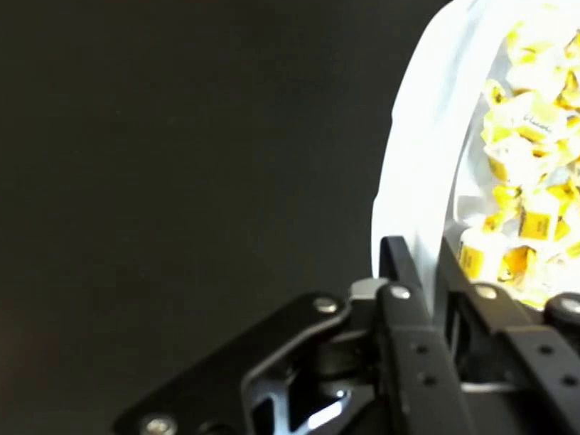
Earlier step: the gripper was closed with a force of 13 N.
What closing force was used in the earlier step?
13 N
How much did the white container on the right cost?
The photo can't show what it cost.
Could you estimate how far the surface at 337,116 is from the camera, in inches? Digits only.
11
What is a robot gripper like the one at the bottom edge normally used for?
Grasping and moving objects
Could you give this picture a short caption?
A black gripper reaches the rim of a white container of yellow-and-white wrapped pieces on a dark surface.
